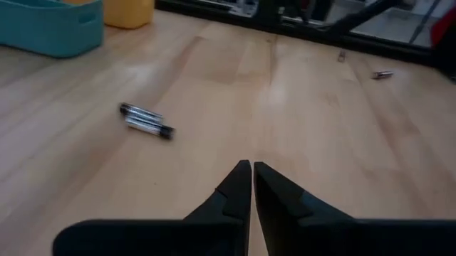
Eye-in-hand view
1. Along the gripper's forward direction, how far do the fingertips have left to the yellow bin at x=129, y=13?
Estimated 31.8cm.
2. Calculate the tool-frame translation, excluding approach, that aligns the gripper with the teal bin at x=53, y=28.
It's 20.7cm left and 7.5cm up in the gripper's frame.
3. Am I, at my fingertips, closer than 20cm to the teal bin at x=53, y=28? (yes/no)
No
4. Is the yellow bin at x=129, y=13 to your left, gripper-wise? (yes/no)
Yes
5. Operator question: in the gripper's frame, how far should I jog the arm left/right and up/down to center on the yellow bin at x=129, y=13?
The gripper should go 17.5cm left and 10.7cm up.
